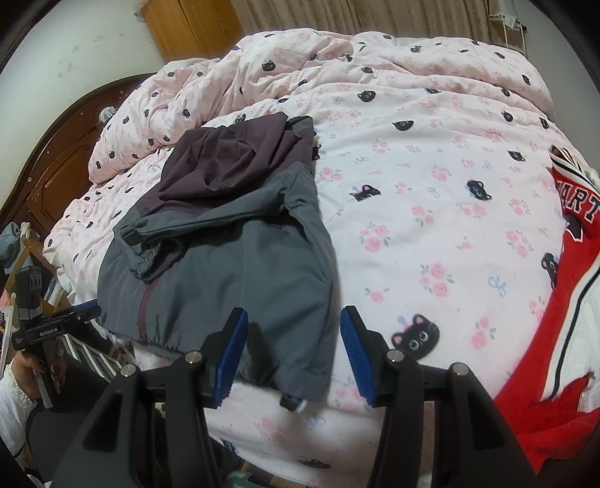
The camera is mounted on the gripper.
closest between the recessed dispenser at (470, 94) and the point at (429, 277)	No recessed dispenser in view.
farther from lens, the point at (401, 194) or the point at (379, 277)	The point at (401, 194).
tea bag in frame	No.
pink quilt position in the image	(431, 195)
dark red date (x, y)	Not in the image.
